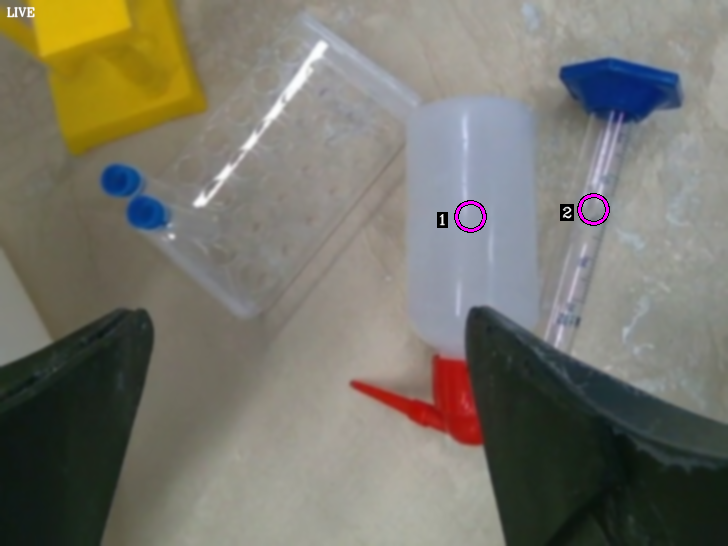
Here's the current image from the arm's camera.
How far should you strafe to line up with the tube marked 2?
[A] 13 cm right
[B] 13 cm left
A
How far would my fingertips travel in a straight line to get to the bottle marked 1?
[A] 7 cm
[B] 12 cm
B
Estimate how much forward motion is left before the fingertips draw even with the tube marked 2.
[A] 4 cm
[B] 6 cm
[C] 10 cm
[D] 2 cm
C
